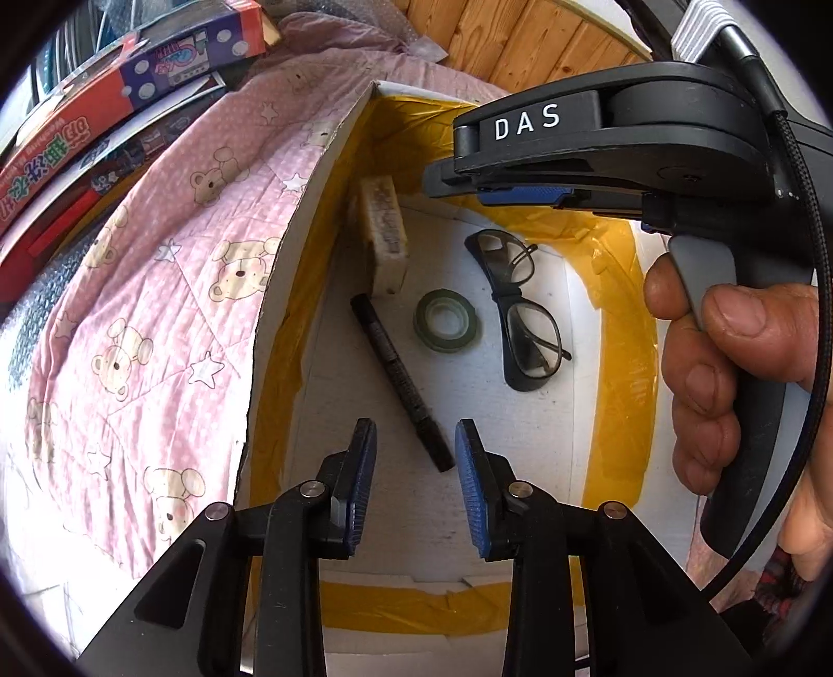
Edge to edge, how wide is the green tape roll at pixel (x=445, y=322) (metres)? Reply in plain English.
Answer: To fit around the green tape roll at pixel (x=445, y=322), the fingers should spread 0.050 m.
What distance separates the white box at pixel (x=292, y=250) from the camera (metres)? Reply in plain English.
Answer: The camera sees the white box at pixel (x=292, y=250) at a depth of 0.121 m.
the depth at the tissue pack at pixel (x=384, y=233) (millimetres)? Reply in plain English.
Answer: In camera coordinates, the tissue pack at pixel (x=384, y=233) has a depth of 186 mm.
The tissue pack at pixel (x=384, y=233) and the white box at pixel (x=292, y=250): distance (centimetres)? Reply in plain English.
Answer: The white box at pixel (x=292, y=250) lies at a distance from the tissue pack at pixel (x=384, y=233) of about 7.8 cm.
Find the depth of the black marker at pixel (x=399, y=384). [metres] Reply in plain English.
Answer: In camera coordinates, the black marker at pixel (x=399, y=384) has a depth of 0.213 m.
